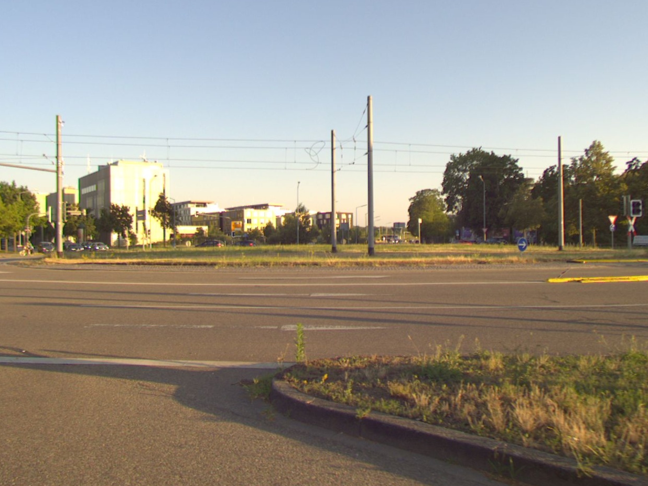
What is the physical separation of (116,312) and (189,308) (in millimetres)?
1352

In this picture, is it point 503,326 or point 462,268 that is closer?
point 503,326

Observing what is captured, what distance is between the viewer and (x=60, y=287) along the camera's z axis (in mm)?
14824

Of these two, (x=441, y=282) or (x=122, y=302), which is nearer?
(x=122, y=302)

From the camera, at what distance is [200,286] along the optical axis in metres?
14.5

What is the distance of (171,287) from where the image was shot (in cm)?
1435

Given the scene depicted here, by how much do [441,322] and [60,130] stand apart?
30809 mm

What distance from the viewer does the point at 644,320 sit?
28.8 feet

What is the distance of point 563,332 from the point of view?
7847 mm

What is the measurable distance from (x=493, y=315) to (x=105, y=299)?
8.39 meters

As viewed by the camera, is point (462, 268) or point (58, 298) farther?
point (462, 268)

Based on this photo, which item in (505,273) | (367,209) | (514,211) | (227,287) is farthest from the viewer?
(514,211)

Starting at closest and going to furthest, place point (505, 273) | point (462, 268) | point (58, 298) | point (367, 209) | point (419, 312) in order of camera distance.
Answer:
point (419, 312) → point (58, 298) → point (505, 273) → point (462, 268) → point (367, 209)

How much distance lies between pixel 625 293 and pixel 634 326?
14.8 ft

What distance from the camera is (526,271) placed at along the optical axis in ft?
60.6

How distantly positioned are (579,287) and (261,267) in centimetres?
1139

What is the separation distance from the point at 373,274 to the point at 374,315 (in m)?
8.54

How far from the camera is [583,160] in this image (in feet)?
218

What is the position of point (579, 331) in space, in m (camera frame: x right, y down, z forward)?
(3.74, 1.26, 7.73)

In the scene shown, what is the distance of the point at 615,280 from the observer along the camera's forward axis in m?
14.9

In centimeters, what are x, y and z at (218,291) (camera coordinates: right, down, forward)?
(-268, 119, 1328)

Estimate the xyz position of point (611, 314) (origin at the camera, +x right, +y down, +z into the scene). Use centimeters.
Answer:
(512, 123, 941)

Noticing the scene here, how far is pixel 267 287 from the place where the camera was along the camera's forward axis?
1414cm
